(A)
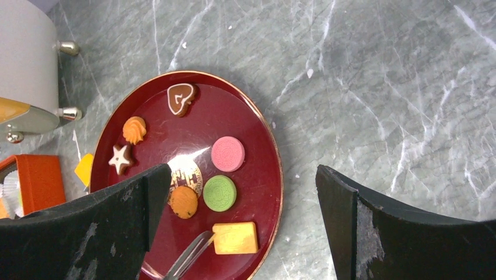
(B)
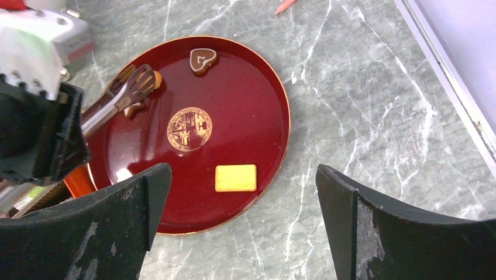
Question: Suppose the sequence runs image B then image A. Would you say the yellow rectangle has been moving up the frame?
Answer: No.

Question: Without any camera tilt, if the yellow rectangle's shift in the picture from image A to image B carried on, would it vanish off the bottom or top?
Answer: Top.

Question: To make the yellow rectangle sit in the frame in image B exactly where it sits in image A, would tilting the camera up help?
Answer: Yes.

